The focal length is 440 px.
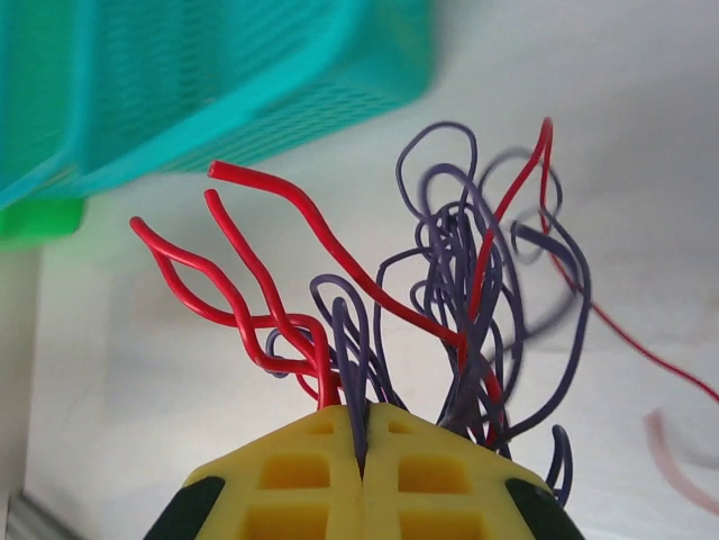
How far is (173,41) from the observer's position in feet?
1.14

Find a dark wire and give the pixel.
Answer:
(449, 259)

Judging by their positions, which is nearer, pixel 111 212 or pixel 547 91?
pixel 547 91

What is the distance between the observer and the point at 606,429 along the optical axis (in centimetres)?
17.7

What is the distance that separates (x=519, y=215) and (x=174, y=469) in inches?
13.88

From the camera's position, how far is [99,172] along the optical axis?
0.27 meters

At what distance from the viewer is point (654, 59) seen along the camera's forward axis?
17.7cm

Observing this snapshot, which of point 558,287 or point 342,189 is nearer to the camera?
point 558,287

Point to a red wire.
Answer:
(282,326)

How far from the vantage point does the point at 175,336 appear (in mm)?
397

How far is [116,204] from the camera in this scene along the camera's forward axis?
50.8 cm

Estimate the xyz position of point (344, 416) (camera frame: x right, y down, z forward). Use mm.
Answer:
(-2, 28, 85)

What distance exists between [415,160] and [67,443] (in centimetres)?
56.2

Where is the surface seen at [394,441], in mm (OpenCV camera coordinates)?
(6, 29, 74)

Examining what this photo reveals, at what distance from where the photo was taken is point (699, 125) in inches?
6.54

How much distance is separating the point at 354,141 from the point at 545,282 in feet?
0.48

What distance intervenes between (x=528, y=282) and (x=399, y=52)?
11.9 centimetres

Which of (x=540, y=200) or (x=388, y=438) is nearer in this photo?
(x=388, y=438)

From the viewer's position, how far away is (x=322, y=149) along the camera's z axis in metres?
0.30
